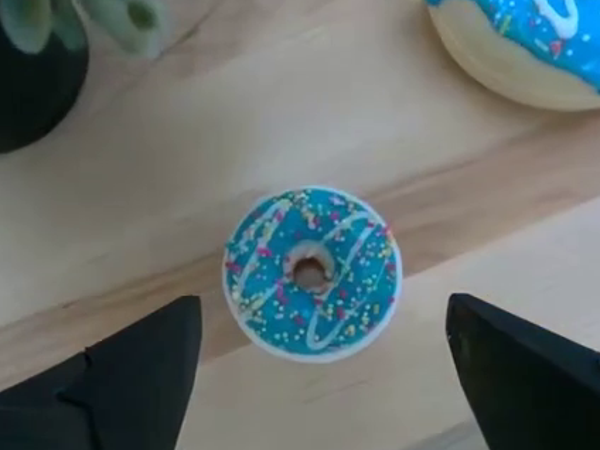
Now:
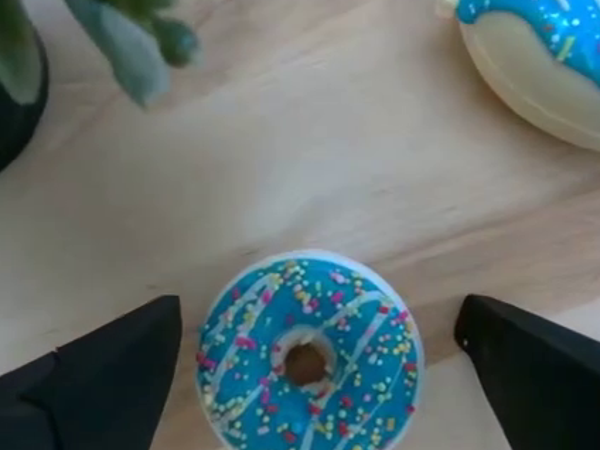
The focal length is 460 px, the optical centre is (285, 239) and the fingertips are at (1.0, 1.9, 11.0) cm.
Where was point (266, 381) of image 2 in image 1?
[280, 282]
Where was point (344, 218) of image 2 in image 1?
[337, 163]
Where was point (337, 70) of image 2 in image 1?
[330, 45]
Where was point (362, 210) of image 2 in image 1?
[352, 156]
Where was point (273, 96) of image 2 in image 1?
[277, 67]
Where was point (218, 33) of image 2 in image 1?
[232, 13]
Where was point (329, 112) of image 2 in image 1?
[322, 80]
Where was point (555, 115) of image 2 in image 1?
[502, 78]
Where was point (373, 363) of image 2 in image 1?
[363, 264]
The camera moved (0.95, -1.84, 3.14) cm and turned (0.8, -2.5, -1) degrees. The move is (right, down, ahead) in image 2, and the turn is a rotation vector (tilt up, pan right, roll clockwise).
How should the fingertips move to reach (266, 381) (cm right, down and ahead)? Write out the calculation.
In image 1: (280, 282)
Lens distortion: small
Without the rotation = (280, 282) rotated by (-0.8, 2.5, 1) degrees = (299, 289)
Shift in y = 289 - 381 = -92 px
Pixels from centre = 289 - 239 = 50 px
Depth = (focal length · move down - pixels from centre · move ahead) / shift = (460 · (-1.84) - 50 · 3.14) / (-92) = (-846.4 - 157) / (-92) = -1003.4 / (-92) = 10.9 cm
Right of the camera = (x - centre x) · depth / focal length = (266 - 285) · 10.9 / 460 = -0.5 cm
Down from the camera = (y - centre y) · depth / focal length = (381 - 239) · 10.9 / 460 = 3.4 cm
From the fingertips = (right, down, depth) - fingertips = (-0.5, 3.4, 10.9) - (1.0, 1.9, 11.0) = (-1.5, 1.5, -0.1) cm
Between the fingers? maybe
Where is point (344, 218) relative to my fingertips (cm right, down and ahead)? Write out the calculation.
In image 1: (337, 163)
Lens distortion: small
Without the rotation = (337, 163) rotated by (-0.8, 2.5, 1) degrees = (359, 170)
Shift in y = 170 - 218 = -48 px
Pixels from centre = 170 - 239 = -69 px
Depth = (focal length · move down - pixels from centre · move ahead) / shift = (460 · (-1.84) - (-69) · 3.14) / (-48) = (-846.4 - (-216.66)) / (-48) = -629.74 / (-48) = 13.1 cm
Right of the camera = (x - centre x) · depth / focal length = (344 - 285) · 13.1 / 460 = 1.7 cm
Down from the camera = (y - centre y) · depth / focal length = (218 - 239) · 13.1 / 460 = -0.6 cm
From the fingertips = (right, down, depth) - fingertips = (1.7, -0.6, 13.1) - (1.0, 1.9, 11.0) = (0.7, -2.5, 2.1) cm
Between the fingers? no
